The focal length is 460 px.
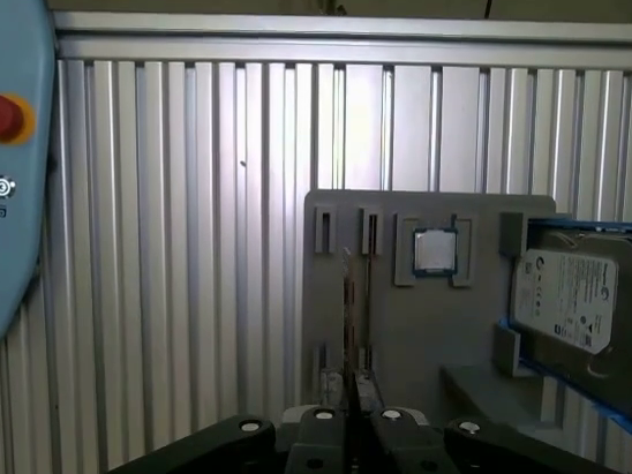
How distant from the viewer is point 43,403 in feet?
1.224

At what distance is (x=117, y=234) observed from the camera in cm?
36.9

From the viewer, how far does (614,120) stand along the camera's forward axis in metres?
0.379

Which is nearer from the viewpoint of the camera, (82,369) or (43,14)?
(43,14)

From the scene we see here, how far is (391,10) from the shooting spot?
3.387 feet

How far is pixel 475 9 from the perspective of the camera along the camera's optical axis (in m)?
1.047

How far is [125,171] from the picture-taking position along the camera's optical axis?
36.7 centimetres

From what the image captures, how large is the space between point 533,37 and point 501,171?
0.109m

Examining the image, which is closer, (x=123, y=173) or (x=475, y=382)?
(x=475, y=382)

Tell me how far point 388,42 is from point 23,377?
407 millimetres

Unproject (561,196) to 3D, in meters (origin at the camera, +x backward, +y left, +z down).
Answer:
(-0.380, -0.204, -0.034)

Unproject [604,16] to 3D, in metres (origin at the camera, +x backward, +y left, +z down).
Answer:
(-1.088, -0.679, -0.518)

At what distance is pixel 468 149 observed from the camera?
0.375 meters

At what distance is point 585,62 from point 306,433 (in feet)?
1.306

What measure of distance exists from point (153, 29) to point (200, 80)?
0.165 ft

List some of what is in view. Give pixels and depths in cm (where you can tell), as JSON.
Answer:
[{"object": "ram", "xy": [350, 321]}, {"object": "grey fixture", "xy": [405, 332], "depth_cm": 37.1}]

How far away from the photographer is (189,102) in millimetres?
368
